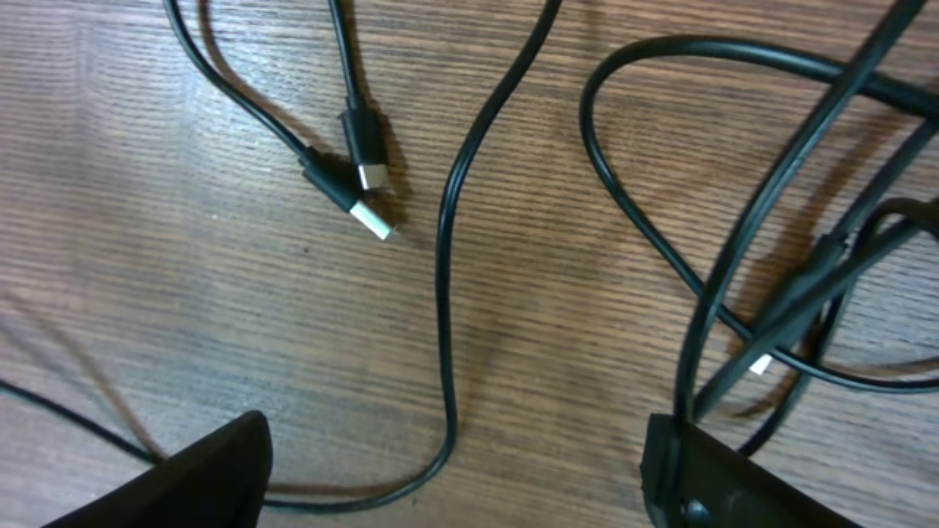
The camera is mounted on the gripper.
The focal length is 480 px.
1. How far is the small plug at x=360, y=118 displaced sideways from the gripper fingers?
left: 0.029 meters
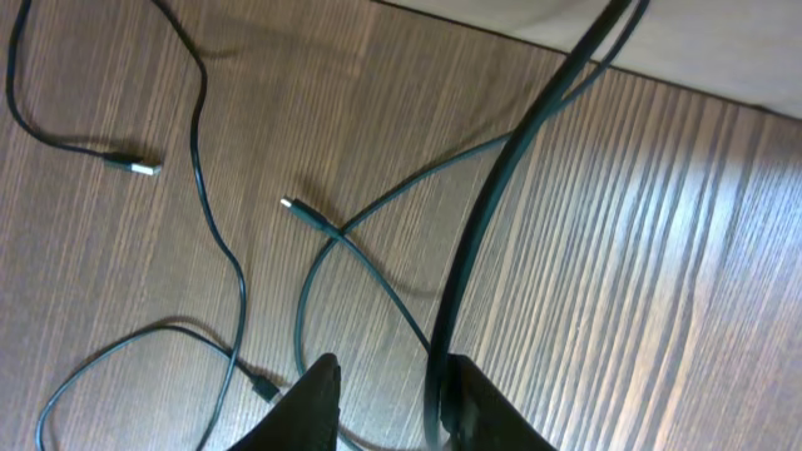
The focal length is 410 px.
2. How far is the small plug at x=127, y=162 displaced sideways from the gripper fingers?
left: 0.168 meters
